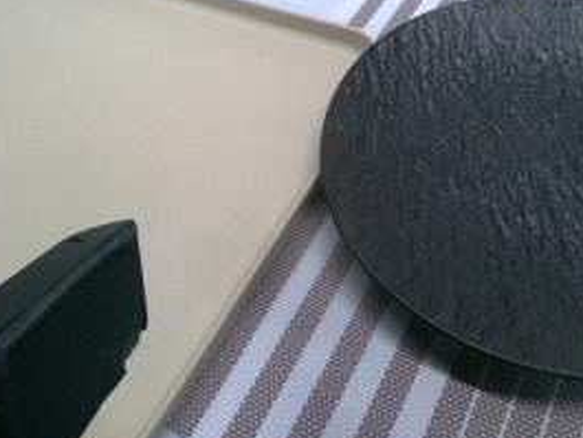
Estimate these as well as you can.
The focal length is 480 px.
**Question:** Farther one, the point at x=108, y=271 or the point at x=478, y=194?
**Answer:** the point at x=478, y=194

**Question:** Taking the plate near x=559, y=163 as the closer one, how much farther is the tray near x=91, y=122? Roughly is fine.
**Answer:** about 0.08 metres

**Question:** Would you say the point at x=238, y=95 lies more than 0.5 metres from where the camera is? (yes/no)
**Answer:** no

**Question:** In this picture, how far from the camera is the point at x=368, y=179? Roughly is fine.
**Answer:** about 0.22 metres

